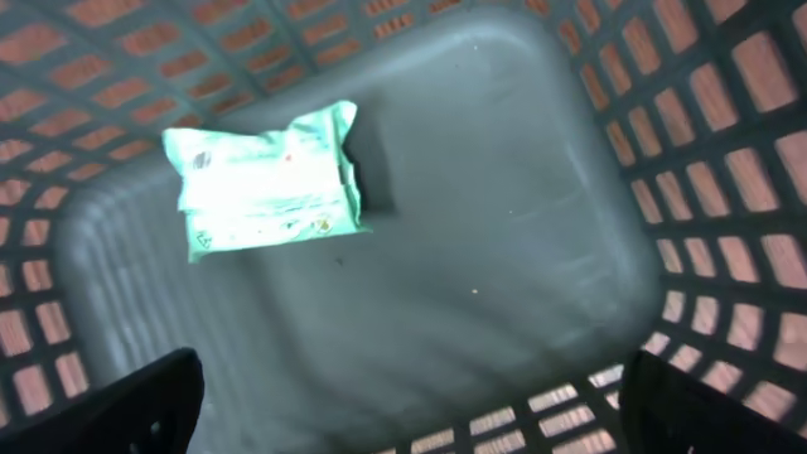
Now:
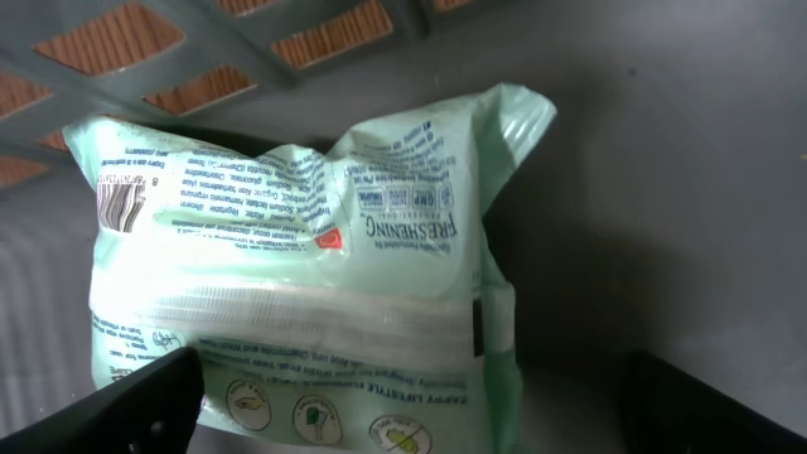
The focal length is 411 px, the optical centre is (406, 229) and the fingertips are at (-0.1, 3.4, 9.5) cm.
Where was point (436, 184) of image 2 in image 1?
[322, 133]
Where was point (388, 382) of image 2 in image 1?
[315, 202]
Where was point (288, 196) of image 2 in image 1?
[270, 147]
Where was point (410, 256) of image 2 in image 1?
[317, 156]
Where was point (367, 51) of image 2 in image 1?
[295, 83]
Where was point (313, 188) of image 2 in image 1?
[279, 142]
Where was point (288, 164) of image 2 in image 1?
[268, 137]
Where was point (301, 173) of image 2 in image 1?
[274, 139]
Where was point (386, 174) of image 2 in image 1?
[305, 132]
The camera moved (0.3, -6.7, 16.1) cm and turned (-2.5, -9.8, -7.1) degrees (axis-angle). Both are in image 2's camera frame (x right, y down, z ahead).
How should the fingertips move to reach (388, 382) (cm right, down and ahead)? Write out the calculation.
Match in image 1: (315, 202)
Lens distortion: small
Corrected for the turn = (315, 202) rotated by (2.5, 9.8, 7.1) degrees = (391, 178)
Shift in y = 178 - 382 = -204 px
Pixels from centre = 178 - 229 = -51 px
Depth = (focal length × move down - pixels from centre × move ahead) / shift = (411 × (-6.7) - (-51) × 16.1) / (-204) = (-2753.7 - (-821.1)) / (-204) = -1932.6 / (-204) = 9.5 cm
Right of the camera = (x - centre x) × depth / focal length = (388 - 406) × 9.5 / 411 = -0.4 cm
Down from the camera = (y - centre y) × depth / focal length = (382 - 229) × 9.5 / 411 = 3.5 cm
From the fingertips = (right, down, depth) - fingertips = (-0.4, 3.5, 9.5) - (-0.1, 3.4, 9.5) = (-0.3, 0.1, 0.0) cm
Between the fingers? yes
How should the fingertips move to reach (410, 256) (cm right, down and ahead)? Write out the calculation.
Match in image 1: (317, 156)
Lens distortion: small
Corrected for the turn = (317, 156) rotated by (2.5, 9.8, 7.1) degrees = (399, 133)
Shift in y = 133 - 256 = -123 px
Pixels from centre = 133 - 229 = -96 px
Depth = (focal length × move down - pixels from centre × move ahead) / shift = (411 × (-6.7) - (-96) × 16.1) / (-123) = (-2753.7 - (-1545.6)) / (-123) = -1208.1 / (-123) = 9.8 cm
Right of the camera = (x - centre x) × depth / focal length = (410 - 406) × 9.8 / 411 = 0.1 cm
Down from the camera = (y - centre y) × depth / focal length = (256 - 229) × 9.8 / 411 = 0.6 cm
From the fingertips = (right, down, depth) - fingertips = (0.1, 0.6, 9.8) - (-0.1, 3.4, 9.5) = (0.2, -2.8, 0.3) cm
Between the fingers? no
